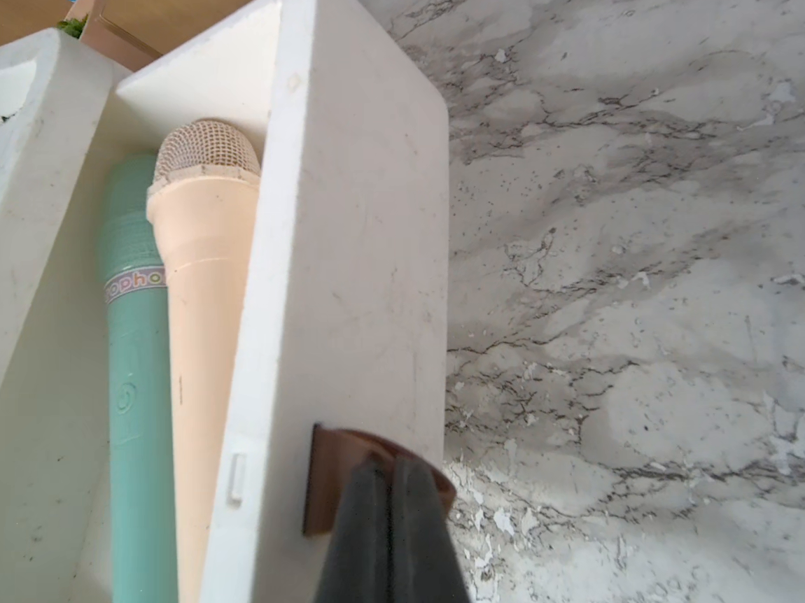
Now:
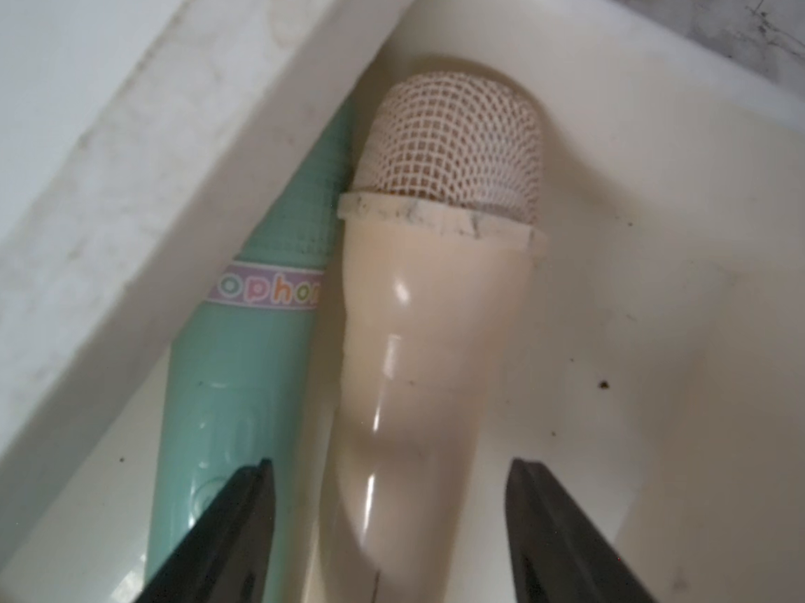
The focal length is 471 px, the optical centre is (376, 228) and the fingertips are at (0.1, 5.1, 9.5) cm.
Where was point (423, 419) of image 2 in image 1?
[182, 286]
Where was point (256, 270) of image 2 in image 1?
[122, 275]
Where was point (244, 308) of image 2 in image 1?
[122, 295]
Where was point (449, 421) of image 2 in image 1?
[193, 280]
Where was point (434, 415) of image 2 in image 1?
[185, 281]
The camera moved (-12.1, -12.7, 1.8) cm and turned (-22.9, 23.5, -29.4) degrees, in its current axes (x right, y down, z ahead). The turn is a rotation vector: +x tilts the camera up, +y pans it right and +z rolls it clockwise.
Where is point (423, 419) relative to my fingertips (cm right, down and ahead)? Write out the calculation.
In image 1: (182, 286)
Lens distortion: small
Without the rotation = (182, 286) rotated by (22.9, -23.5, 29.4) degrees = (-84, -132)
Shift in y = -132 - 419 = -551 px
Pixels from centre = -132 - 228 = -360 px
Depth = (focal length × move down - pixels from centre × move ahead) / shift = (471 × (-12.7) - (-360) × 1.8) / (-551) = (-5981.7 - (-648)) / (-551) = -5333.7 / (-551) = 9.7 cm
Right of the camera ≈ 1.0 cm
Down from the camera ≈ 3.7 cm
Offset = (right, down, depth) - fingertips = (1.0, 3.7, 9.7) - (0.1, 5.1, 9.5) = (0.9, -1.4, 0.2) cm
Between the fingers? maybe
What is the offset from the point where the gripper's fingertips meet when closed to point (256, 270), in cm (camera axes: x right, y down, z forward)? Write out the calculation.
In image 1: (122, 275)
Lens distortion: small
Without the rotation = (122, 275) rotated by (22.9, -23.5, 29.4) degrees = (-201, -222)
Shift in y = -222 - 270 = -492 px
Pixels from centre = -222 - 228 = -450 px
Depth = (focal length × move down - pixels from centre × move ahead) / shift = (471 × (-12.7) - (-450) × 1.8) / (-492) = (-5981.7 - (-810)) / (-492) = -5171.7 / (-492) = 10.5 cm
Right of the camera = (x - centre x) × depth / focal length = (256 - 376) × 10.5 / 471 = -2.7 cm
Down from the camera = (y - centre y) × depth / focal length = (270 - 228) × 10.5 / 471 = 0.9 cm
Offset = (right, down, depth) - fingertips = (-2.7, 0.9, 10.5) - (0.1, 5.1, 9.5) = (-2.8, -4.2, 1.0) cm
Between the fingers? no
